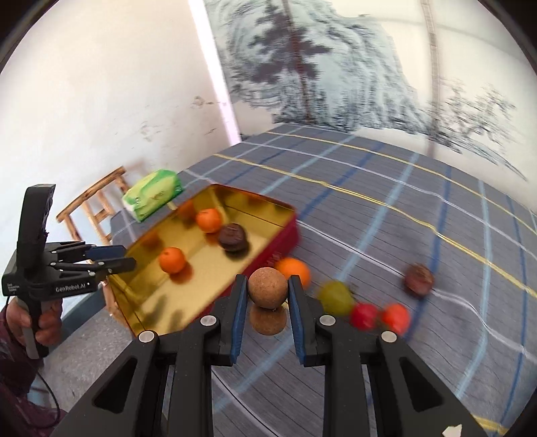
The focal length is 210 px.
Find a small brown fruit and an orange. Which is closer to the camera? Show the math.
Small brown fruit: pixel (267, 284), depth: about 10.8 cm
Orange: pixel (288, 266), depth: about 21.3 cm
Compare the depths: 10.8 < 21.3
Closer: small brown fruit
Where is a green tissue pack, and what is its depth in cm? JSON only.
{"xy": [159, 187], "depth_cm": 40.8}
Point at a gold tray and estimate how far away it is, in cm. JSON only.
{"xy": [161, 302], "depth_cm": 24.1}
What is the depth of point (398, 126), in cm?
52.6
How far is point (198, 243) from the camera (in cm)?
31.5
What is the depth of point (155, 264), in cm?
29.5
